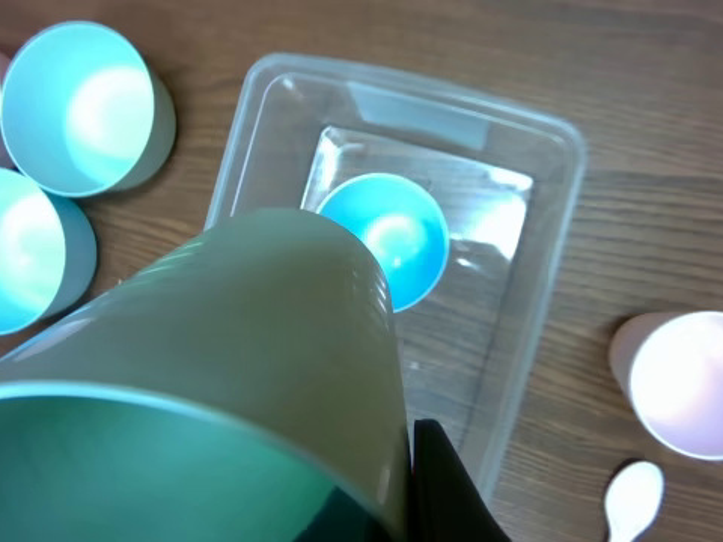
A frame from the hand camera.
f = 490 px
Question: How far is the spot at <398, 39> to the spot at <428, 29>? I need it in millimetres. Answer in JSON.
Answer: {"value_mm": 22}

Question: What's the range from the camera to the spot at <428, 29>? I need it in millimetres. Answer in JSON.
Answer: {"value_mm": 341}

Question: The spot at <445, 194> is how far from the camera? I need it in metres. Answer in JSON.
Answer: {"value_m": 0.340}

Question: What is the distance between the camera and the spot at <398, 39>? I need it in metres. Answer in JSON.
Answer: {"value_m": 0.346}

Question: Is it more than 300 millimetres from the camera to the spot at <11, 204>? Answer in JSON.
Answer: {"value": true}

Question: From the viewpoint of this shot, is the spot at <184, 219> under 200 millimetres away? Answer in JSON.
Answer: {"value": false}

